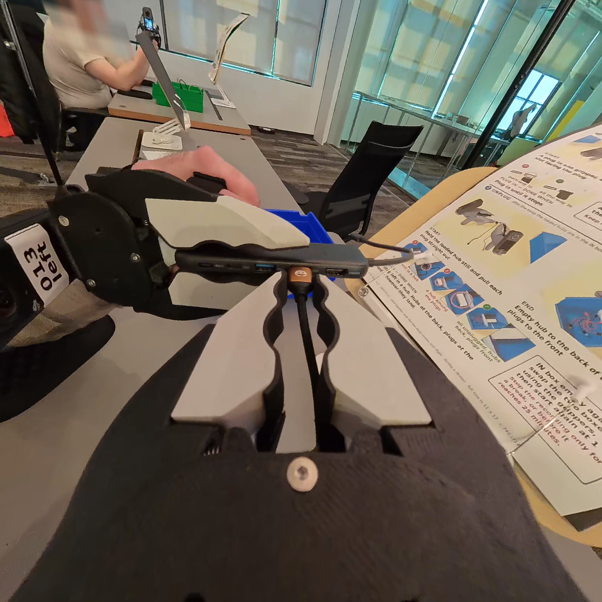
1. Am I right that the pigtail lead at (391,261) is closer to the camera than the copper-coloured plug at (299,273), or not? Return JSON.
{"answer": false}
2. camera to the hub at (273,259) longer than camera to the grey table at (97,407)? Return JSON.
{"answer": false}
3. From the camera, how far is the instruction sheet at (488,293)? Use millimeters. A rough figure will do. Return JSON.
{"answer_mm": 263}
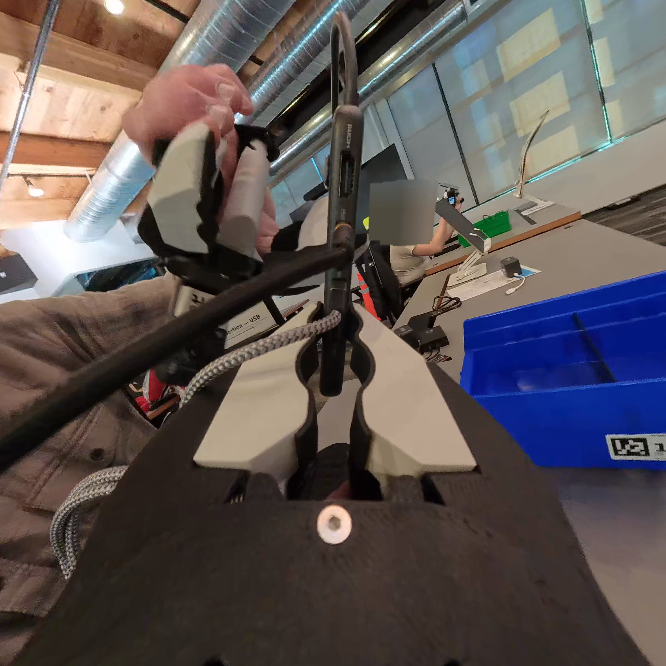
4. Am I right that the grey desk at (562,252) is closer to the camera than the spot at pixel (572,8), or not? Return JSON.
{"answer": true}
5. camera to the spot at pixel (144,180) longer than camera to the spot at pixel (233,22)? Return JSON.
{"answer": true}
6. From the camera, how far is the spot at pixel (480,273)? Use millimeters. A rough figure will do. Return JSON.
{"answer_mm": 1237}
